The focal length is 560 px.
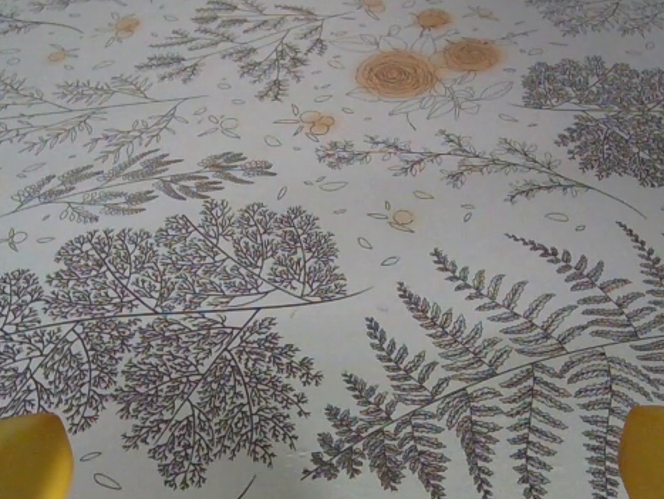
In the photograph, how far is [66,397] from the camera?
17.4 cm

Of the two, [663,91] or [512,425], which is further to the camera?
[663,91]

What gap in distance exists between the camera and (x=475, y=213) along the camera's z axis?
0.701ft

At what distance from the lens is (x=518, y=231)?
208mm

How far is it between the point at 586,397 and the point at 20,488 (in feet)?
0.491

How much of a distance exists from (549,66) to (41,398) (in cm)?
26.1

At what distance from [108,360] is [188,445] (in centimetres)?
4.1

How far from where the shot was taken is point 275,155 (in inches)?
9.36

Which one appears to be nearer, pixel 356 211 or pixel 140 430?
pixel 140 430

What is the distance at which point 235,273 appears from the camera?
200 millimetres

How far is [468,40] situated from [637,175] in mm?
116

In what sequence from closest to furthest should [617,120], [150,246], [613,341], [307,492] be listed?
[307,492] → [613,341] → [150,246] → [617,120]

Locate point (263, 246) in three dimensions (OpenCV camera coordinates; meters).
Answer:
(-0.025, -0.001, 0.208)

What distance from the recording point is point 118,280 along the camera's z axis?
20.1 centimetres

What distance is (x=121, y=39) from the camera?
0.987 ft

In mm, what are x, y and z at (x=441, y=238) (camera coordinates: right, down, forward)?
(41, -4, 207)

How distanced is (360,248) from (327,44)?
137mm

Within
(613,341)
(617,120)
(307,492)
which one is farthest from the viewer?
(617,120)

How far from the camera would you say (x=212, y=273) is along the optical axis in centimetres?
20.1

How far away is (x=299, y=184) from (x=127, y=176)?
7.3 centimetres

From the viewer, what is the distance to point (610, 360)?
6.89 inches

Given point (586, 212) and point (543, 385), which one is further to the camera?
point (586, 212)

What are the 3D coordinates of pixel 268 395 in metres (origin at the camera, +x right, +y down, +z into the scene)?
(-0.020, 0.045, 0.172)
